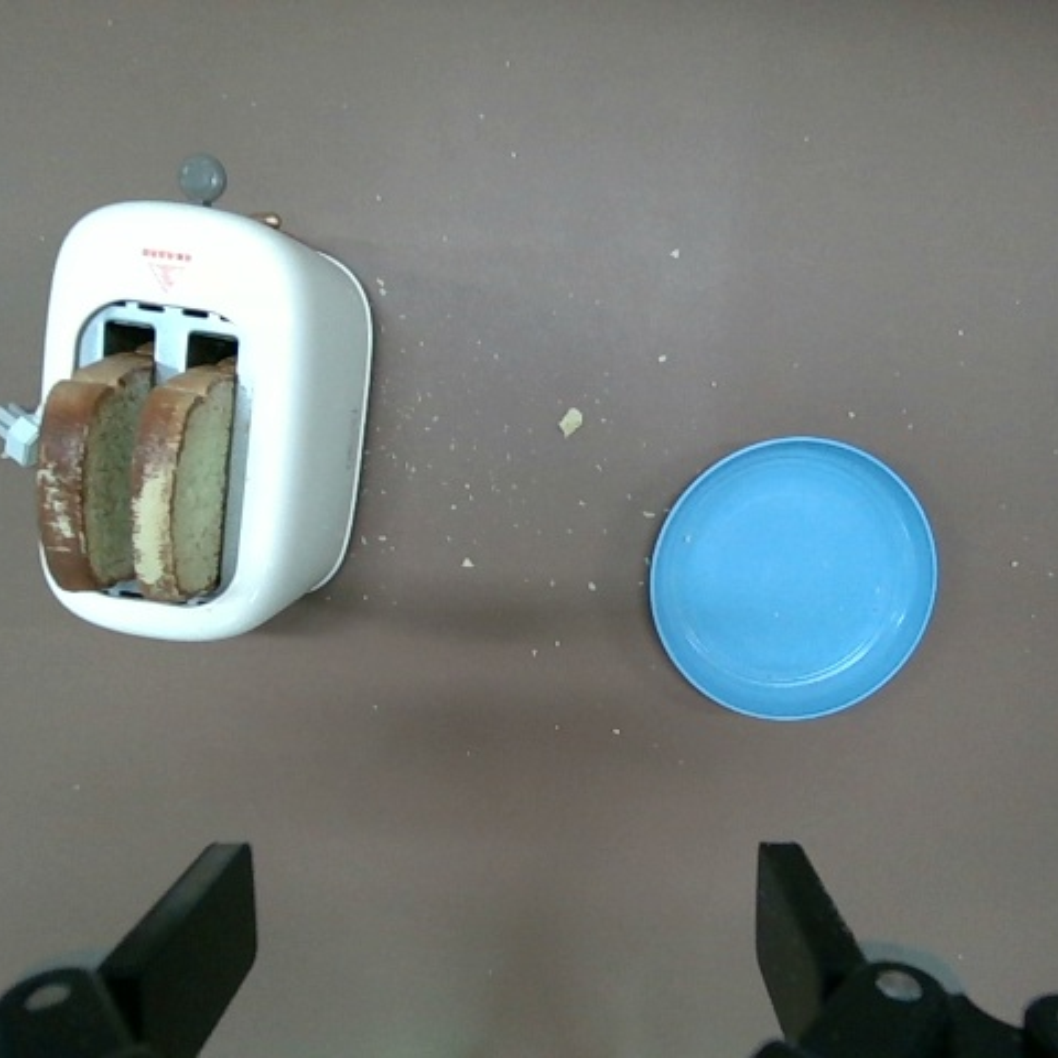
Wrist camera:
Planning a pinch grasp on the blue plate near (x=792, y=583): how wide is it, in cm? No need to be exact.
20 centimetres.
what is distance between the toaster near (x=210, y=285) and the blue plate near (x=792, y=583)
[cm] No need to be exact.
41 centimetres.
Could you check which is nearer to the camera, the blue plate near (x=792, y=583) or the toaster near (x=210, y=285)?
The toaster.
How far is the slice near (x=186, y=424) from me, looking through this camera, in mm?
368 millimetres.
